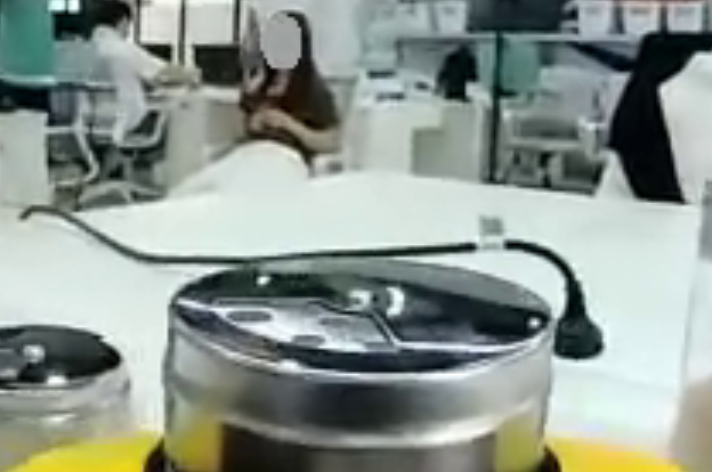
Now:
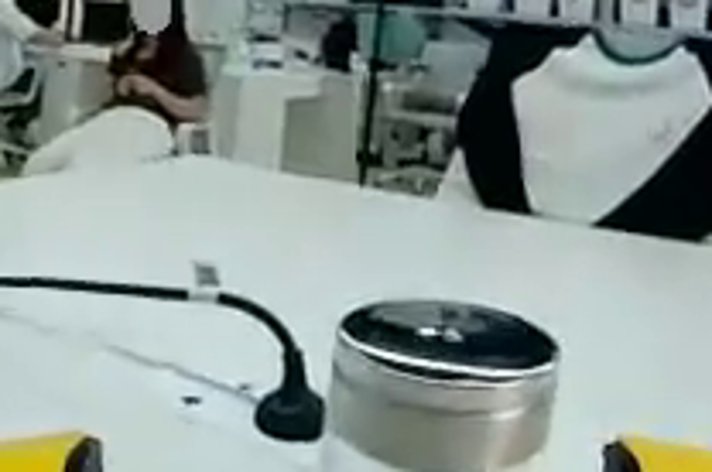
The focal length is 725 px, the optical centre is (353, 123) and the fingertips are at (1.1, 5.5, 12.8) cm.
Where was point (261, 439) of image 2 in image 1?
[552, 360]
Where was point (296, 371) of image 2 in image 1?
[576, 299]
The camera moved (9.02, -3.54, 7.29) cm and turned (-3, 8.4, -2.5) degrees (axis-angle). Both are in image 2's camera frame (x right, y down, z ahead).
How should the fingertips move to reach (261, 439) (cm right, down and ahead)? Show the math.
In image 1: (552, 360)
Lens distortion: too large to triangulate
Estimated depth ~ 31.9 cm
Right of the camera ~ -4.3 cm
Down from the camera ~ 15.1 cm
Offset = (right, down, depth) - fingertips = (-4.3, 15.1, 31.9) - (1.1, 5.5, 12.8) = (-5.4, 9.6, 19.1) cm
Would closing now pinch that exact spot? no
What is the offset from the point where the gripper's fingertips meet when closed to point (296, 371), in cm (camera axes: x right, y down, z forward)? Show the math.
In image 1: (576, 299)
Lens distortion: too large to triangulate
Estimated depth ~ 32.7 cm
Right of the camera ~ -2.7 cm
Down from the camera ~ 11.7 cm
Offset = (right, down, depth) - fingertips = (-2.7, 11.7, 32.7) - (1.1, 5.5, 12.8) = (-3.8, 6.2, 19.9) cm
Would closing now pinch that exact spot? no
